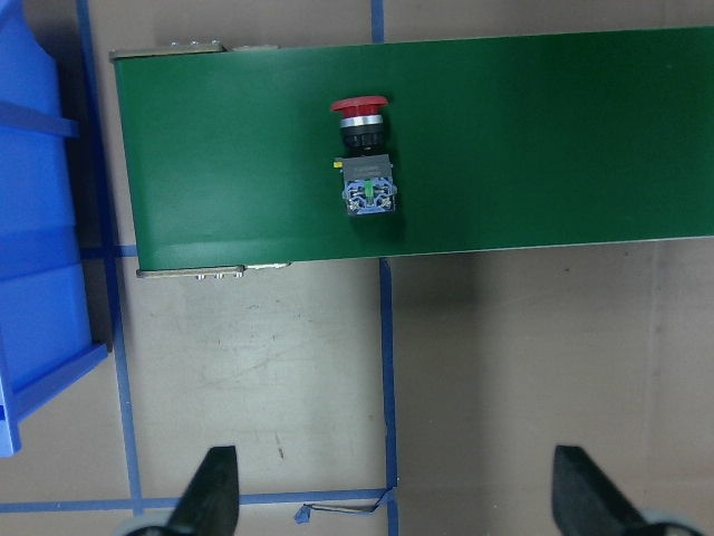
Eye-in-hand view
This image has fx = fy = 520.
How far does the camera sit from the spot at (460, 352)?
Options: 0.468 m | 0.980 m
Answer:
0.468 m
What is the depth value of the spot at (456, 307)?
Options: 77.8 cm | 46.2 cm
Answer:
46.2 cm
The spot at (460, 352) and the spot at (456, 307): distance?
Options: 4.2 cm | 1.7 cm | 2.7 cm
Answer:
4.2 cm
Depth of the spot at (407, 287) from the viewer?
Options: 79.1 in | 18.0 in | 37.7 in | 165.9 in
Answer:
18.0 in
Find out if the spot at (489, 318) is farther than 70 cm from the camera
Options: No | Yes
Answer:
No
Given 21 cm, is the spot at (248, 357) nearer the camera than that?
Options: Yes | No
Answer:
No
